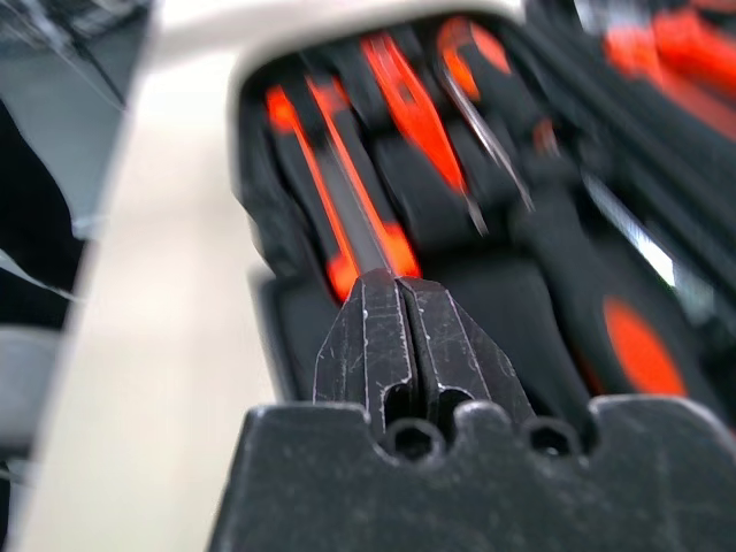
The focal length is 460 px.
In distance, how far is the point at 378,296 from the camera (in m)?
0.073

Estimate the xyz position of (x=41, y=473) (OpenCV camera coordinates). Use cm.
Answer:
(-10.5, 6.5, 14.8)

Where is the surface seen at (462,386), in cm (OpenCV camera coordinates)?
(1.3, 1.4, 5.7)

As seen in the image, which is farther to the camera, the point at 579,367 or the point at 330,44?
the point at 330,44

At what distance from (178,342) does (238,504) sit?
0.482ft

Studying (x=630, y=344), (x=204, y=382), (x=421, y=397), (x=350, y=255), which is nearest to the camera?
(x=421, y=397)

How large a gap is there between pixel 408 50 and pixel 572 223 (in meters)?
0.101

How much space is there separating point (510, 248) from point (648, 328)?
35 mm

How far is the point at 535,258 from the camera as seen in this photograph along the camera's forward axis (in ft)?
0.347

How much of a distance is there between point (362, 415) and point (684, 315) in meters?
0.111

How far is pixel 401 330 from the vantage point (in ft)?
0.214

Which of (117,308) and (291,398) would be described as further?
(117,308)

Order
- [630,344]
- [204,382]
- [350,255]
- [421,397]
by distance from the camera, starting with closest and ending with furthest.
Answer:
[421,397] → [630,344] → [350,255] → [204,382]

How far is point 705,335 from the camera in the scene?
123mm

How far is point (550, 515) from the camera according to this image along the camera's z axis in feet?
0.108

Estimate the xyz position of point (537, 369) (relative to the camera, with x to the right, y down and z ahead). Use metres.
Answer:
(0.035, 0.019, 0.090)

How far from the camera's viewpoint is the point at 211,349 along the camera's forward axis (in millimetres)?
165

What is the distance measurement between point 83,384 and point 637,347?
175 millimetres

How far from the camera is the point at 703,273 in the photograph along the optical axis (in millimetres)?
129

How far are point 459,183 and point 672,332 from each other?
0.064 meters

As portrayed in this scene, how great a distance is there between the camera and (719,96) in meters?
0.171

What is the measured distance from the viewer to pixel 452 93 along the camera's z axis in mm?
153

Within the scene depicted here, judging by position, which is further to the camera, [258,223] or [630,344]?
[258,223]
